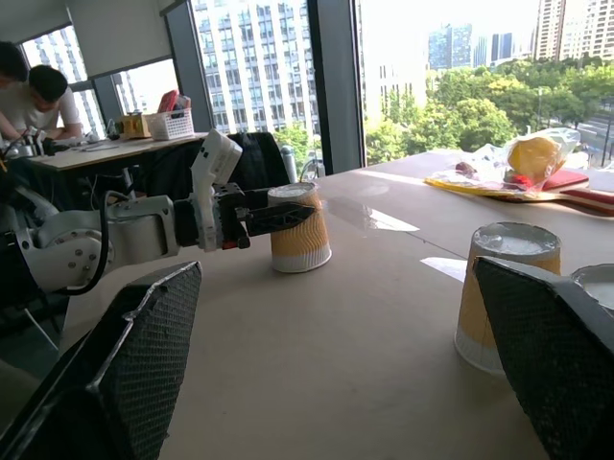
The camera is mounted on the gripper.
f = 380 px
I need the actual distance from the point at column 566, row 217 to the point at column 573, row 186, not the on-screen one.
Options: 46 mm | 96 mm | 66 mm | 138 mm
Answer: 96 mm
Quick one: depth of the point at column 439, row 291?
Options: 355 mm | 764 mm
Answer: 355 mm
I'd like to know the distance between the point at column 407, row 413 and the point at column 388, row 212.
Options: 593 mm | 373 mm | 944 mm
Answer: 373 mm
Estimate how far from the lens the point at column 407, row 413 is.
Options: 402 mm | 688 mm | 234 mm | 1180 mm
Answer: 234 mm
